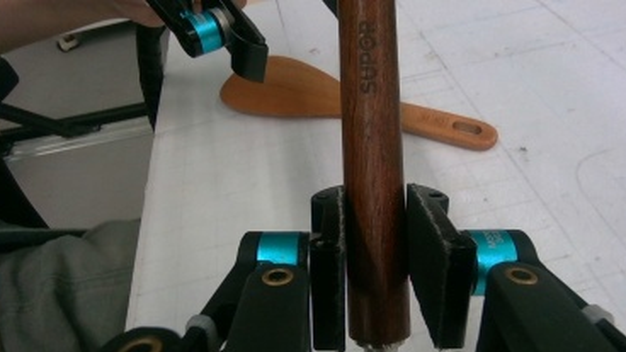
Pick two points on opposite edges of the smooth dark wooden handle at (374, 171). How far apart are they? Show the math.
Physical size ≈ 1.4 cm
Edges: (343, 173), (401, 171)
Apparent size = √((401 - 343)² + (173 - 171)²) = 58 px
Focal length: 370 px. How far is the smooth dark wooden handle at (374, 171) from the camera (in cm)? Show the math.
Depth = focal length × physical size / apparent size = 370 × 1.4 / 58 = 8.9 cm
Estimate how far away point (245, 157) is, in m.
0.27
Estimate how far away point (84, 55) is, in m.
1.72
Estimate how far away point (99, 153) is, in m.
1.27
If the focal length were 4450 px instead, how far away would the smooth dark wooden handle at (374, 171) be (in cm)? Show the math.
Depth = focal length × physical size / apparent size = 4450 × 1.4 / 58 = 107.4 cm
